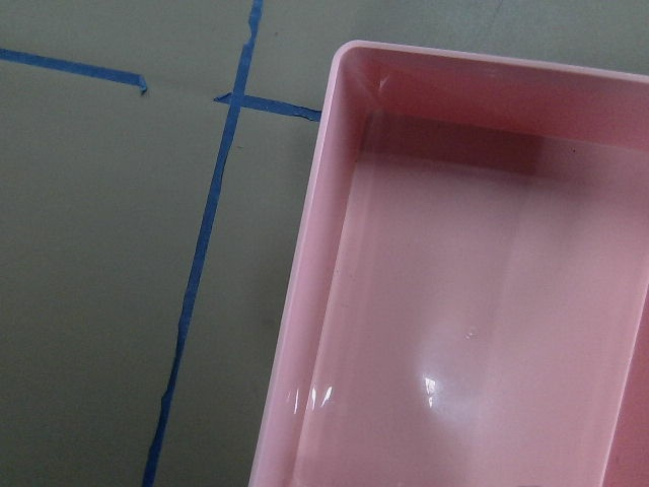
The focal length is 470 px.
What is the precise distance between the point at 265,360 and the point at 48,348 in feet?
0.660

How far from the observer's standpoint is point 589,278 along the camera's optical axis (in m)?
0.336

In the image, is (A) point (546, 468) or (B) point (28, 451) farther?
(B) point (28, 451)

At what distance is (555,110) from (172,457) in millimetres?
394

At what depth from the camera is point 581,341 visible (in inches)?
13.28

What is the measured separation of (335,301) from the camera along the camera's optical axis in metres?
0.368

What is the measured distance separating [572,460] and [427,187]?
0.736 ft

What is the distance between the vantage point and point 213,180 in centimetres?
38.9

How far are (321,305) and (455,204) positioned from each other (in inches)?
4.96

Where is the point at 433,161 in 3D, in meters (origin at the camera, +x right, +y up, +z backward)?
(0.082, 0.061, -0.355)

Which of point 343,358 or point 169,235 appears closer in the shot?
point 343,358

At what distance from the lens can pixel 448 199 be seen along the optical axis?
35.3 cm

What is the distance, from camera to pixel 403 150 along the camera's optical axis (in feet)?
1.178

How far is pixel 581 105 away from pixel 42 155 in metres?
0.430

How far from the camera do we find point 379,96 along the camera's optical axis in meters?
0.335

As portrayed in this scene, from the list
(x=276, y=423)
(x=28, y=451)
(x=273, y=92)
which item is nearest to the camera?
(x=276, y=423)

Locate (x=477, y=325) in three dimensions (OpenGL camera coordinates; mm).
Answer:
(113, -62, -350)

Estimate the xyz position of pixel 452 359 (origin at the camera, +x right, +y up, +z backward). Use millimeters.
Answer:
(96, -89, -353)

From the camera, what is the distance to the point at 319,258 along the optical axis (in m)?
0.316

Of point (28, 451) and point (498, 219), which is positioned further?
point (28, 451)

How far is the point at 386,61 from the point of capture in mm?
279

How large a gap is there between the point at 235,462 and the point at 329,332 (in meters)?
0.135

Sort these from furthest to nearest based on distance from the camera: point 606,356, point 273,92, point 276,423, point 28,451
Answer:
point 28,451, point 273,92, point 606,356, point 276,423
